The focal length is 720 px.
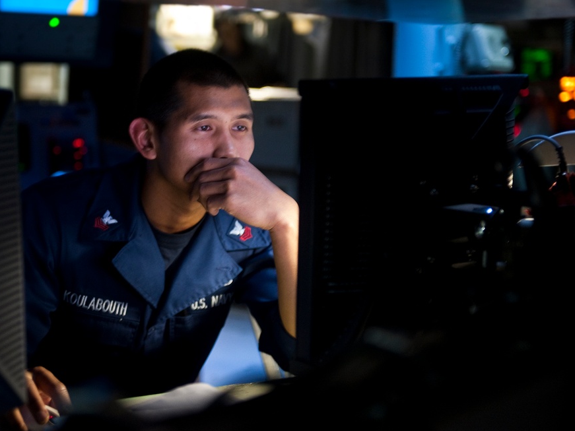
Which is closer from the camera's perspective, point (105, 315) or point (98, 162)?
point (105, 315)

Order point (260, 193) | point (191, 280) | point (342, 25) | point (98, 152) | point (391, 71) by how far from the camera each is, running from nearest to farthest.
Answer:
1. point (260, 193)
2. point (191, 280)
3. point (391, 71)
4. point (98, 152)
5. point (342, 25)

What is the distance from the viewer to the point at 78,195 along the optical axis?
1.48m

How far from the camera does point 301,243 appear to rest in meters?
0.91

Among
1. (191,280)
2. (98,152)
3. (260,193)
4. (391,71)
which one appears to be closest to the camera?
(260,193)

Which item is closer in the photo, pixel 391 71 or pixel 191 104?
pixel 191 104

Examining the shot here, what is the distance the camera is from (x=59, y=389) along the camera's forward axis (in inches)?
46.0

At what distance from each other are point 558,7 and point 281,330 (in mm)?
808

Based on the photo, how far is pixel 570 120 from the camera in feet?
7.04

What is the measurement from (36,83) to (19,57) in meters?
3.26

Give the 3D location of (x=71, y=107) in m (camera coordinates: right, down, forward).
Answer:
(-0.91, -0.46, 3.04)

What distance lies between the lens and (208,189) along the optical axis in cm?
128

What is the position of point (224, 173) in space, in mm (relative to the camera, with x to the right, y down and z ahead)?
(-112, -74, 1283)

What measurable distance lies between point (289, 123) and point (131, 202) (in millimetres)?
1916

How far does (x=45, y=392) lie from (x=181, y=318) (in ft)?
1.20

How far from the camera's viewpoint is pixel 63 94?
554cm

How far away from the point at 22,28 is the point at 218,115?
152cm

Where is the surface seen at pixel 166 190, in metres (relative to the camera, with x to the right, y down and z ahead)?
(-0.25, -0.05, 1.48)

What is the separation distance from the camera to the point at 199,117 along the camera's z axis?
1.40m

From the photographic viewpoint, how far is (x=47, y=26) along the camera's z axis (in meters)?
2.64

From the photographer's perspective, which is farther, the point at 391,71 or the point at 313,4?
the point at 391,71

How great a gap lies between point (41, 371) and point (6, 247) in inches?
25.1

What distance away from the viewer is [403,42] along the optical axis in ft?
6.83
